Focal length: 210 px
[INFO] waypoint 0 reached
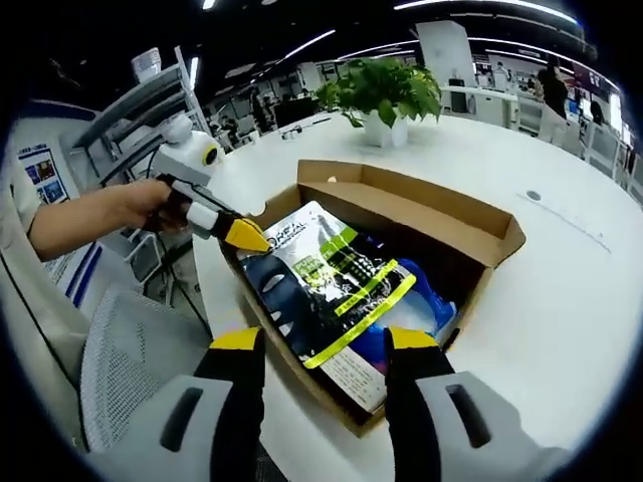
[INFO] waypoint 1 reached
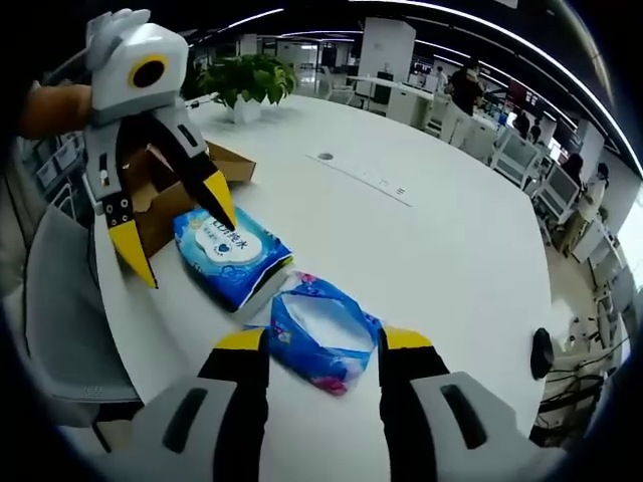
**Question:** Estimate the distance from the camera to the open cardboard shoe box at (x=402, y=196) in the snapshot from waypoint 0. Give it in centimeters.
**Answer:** about 34.5 cm

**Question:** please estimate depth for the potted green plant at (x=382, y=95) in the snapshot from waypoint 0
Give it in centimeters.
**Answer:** about 45.3 cm

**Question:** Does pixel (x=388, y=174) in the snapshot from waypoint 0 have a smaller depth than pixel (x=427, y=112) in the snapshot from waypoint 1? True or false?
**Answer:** true

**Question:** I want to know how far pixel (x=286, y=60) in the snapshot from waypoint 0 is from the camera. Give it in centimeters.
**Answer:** about 453.1 cm

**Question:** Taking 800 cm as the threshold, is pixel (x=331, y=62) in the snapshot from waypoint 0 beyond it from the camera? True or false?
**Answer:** false

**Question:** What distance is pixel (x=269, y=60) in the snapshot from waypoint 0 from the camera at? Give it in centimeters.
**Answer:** about 441.2 cm

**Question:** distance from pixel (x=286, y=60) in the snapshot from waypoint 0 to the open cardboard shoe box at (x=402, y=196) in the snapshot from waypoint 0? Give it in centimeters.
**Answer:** about 670.3 cm

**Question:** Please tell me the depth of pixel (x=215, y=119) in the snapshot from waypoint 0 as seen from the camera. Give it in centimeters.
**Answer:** about 499.9 cm

